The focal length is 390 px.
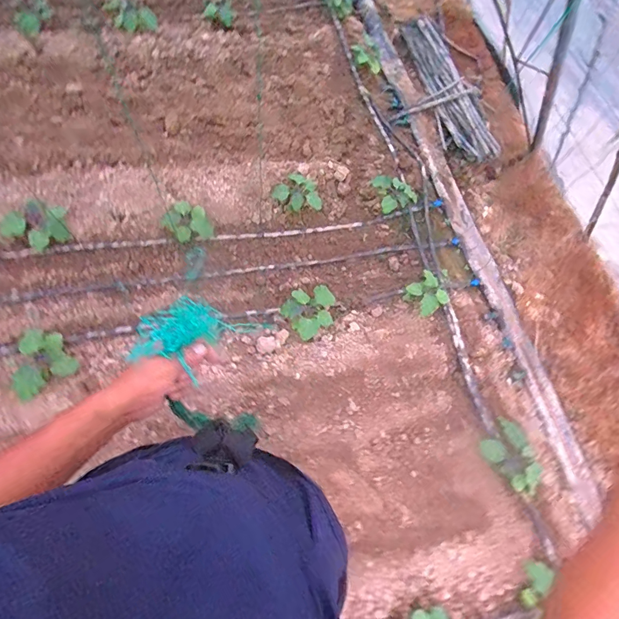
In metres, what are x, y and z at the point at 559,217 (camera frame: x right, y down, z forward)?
(1.177, -0.432, 1.846)

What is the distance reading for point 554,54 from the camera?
1461 millimetres

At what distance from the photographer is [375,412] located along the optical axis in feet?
5.04

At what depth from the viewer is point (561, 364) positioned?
169.0cm

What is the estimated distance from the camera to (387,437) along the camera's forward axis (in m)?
1.52

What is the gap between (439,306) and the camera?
1.66 m

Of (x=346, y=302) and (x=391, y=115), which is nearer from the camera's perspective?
(x=346, y=302)

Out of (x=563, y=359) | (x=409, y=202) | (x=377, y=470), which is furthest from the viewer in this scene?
(x=409, y=202)

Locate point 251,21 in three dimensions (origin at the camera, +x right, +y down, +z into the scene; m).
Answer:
(-0.338, -1.671, 2.269)

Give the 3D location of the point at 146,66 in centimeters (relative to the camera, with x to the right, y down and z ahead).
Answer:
(-81.5, -121.5, 195.6)

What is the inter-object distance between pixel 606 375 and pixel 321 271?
1.27m

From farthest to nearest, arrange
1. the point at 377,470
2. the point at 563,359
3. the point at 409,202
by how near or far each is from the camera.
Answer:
the point at 409,202, the point at 563,359, the point at 377,470

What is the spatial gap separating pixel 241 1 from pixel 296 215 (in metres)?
1.40

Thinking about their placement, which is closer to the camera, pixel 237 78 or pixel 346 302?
pixel 346 302

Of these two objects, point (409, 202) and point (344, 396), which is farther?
point (409, 202)

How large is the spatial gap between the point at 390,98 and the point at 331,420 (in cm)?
173.0

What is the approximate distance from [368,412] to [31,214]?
1.67 metres

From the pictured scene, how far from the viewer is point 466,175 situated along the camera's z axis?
6.705 ft

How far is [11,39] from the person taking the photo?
6.020ft

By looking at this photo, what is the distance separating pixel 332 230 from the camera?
6.107 ft

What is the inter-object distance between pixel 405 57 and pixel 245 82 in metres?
0.93

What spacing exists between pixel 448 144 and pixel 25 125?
2169 millimetres

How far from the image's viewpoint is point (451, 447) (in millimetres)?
1514
